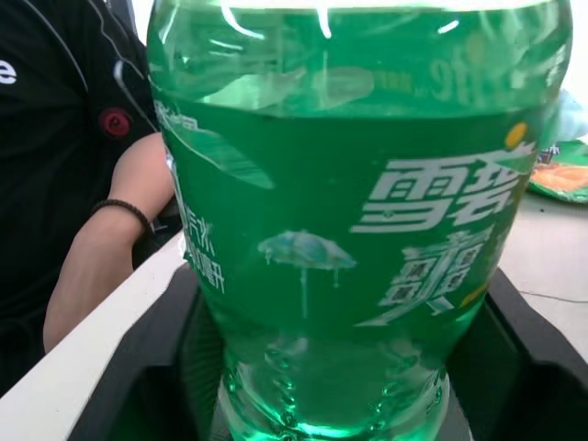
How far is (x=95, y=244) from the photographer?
1.354ft

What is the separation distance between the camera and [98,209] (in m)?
0.455

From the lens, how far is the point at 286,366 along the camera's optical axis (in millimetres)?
65

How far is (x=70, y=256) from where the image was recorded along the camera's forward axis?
1.361 ft

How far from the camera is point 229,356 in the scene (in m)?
0.073

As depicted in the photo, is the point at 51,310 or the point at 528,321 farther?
the point at 51,310

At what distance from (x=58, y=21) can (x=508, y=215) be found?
639 mm

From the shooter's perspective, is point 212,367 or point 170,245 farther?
point 170,245

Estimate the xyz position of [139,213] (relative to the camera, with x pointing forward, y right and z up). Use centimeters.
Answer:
(45.5, -19.3, 1.2)

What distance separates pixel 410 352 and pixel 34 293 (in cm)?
51.2

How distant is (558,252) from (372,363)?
0.318 meters

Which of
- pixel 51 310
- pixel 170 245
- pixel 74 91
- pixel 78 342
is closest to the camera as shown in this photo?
pixel 78 342

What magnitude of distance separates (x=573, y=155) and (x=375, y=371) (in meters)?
0.495

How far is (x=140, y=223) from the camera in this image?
45.9 centimetres

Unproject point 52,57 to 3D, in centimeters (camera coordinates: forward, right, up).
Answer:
(49.6, -33.2, 23.0)

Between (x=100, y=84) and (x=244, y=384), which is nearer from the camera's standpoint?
(x=244, y=384)

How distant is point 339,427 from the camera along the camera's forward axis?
0.072 meters

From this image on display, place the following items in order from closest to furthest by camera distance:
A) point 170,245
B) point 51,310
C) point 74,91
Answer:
point 170,245, point 51,310, point 74,91

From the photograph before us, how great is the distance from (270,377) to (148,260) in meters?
0.255

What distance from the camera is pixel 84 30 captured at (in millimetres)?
525

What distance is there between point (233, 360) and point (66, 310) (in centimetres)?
39.4

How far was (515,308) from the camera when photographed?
66mm

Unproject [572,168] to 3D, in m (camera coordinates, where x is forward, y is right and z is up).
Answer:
(0.400, 0.313, 0.061)
